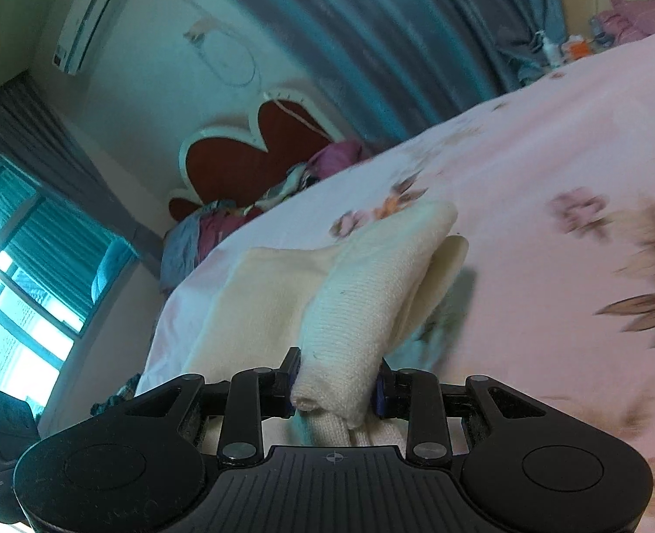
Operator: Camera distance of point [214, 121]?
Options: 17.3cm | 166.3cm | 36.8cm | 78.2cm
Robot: 166.3cm
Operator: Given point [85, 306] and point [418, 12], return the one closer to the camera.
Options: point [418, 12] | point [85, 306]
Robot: point [418, 12]
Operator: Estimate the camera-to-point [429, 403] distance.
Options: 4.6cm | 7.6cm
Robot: 7.6cm
